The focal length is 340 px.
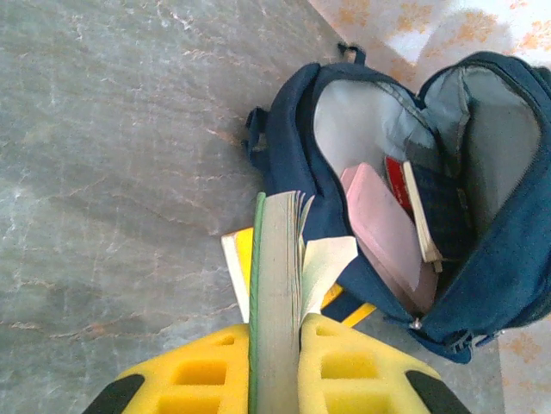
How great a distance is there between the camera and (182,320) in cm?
27.8

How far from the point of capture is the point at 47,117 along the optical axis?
9.69 inches

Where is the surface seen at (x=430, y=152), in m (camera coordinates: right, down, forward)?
(0.210, -0.073, 0.444)

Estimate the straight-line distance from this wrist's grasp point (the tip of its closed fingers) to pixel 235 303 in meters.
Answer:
0.229

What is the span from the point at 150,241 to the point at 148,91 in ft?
0.447

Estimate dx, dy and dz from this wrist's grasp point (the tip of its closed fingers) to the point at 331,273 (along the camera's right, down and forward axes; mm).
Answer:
(17, -15, 7)

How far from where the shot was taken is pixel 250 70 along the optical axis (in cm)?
39.8

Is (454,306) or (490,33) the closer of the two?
(454,306)

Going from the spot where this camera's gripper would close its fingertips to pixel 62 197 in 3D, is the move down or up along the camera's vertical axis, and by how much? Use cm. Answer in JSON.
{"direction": "up", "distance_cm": 4.2}

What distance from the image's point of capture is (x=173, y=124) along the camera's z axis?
0.314 metres

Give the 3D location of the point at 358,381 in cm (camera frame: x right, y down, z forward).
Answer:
(1.6, 3.2, 6.1)

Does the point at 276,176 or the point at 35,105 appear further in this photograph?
the point at 276,176

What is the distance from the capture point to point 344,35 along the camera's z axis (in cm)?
56.3

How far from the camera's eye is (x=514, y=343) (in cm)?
71.2

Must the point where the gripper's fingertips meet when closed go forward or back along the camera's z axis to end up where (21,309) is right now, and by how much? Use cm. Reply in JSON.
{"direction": "forward", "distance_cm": 11.8}

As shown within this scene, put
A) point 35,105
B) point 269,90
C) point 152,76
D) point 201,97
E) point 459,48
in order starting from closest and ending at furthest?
point 35,105
point 152,76
point 201,97
point 269,90
point 459,48

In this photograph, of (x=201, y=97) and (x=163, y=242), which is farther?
(x=201, y=97)

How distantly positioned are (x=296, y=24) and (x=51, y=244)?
426mm

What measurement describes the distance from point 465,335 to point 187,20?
0.439m

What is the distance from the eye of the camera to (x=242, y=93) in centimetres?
38.1

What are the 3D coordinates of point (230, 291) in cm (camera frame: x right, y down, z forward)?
(-3.8, 7.8, 31.3)

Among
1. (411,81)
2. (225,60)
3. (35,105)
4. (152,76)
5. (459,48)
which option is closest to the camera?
(35,105)

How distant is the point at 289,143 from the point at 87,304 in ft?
0.652

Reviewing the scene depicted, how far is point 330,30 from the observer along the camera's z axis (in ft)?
1.772

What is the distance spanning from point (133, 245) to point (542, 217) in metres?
0.316

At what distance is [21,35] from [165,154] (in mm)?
131

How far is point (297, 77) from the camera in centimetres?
31.5
